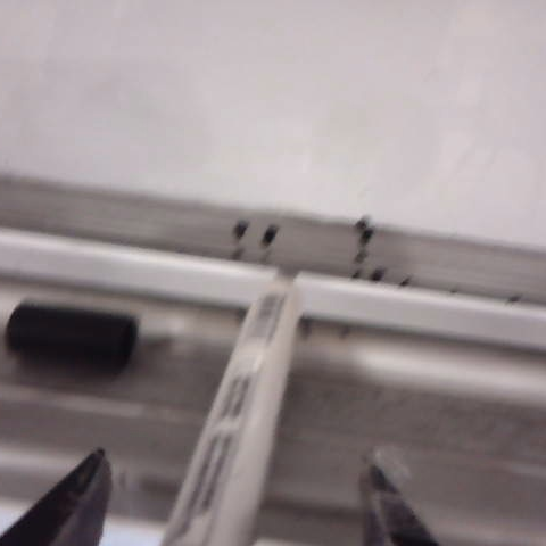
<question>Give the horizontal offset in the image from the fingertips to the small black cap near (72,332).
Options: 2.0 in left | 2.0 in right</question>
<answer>2.0 in left</answer>
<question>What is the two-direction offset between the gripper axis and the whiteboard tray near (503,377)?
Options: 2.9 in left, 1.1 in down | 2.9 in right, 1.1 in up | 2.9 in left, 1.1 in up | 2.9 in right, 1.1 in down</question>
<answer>2.9 in right, 1.1 in down</answer>
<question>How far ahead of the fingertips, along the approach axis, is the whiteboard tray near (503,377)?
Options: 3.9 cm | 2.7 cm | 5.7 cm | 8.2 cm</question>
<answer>5.7 cm</answer>
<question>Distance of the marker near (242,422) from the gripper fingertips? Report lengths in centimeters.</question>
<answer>1.2 cm</answer>
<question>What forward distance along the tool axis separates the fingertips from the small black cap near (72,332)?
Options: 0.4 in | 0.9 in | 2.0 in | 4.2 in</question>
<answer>2.0 in</answer>
